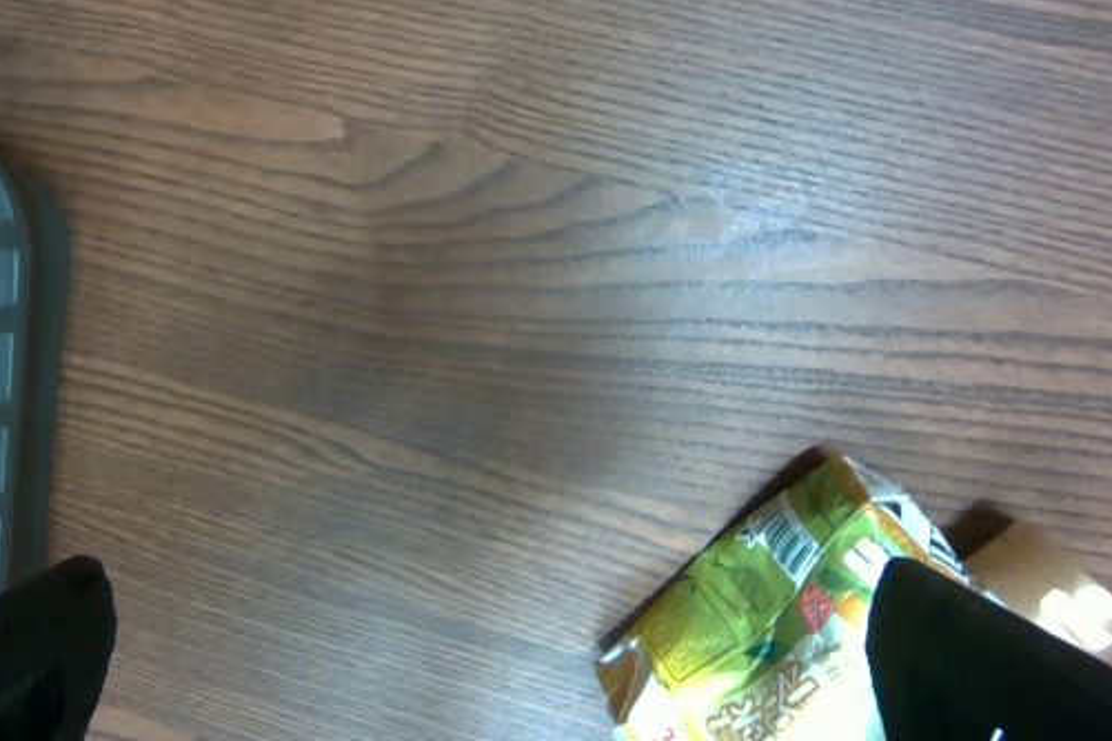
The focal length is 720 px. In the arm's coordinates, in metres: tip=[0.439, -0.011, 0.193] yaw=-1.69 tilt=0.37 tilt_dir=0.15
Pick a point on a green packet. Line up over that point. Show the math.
Green packet: pixel (733, 666)
Spot straight below the gripper: (524, 376)
Error right in the picture: about 0.078 m
Error up in the picture: about -0.097 m
Picture right, in the arm's axes = (cos(yaw), sin(yaw)) = (cos(-1.69), sin(-1.69)) = (-0.119, -0.993)
Picture up, in the arm's axes = (-sin(yaw), cos(yaw)) = (0.993, -0.119)
Move = error right * picture right + error up * picture up = 0.078 * (-0.119, -0.993) + (-0.097) * (0.993, -0.119) = (-0.106, -0.066) m
Goal = tip + move = (0.439, -0.011) + (-0.106, -0.066) = (0.333, -0.077) m
Distance to move = sqrt((-0.106)^2 + (-0.066)^2) = 0.125 m
Lined up to begin with (within 0.02 m)? 0.125 >= 0.02, so no
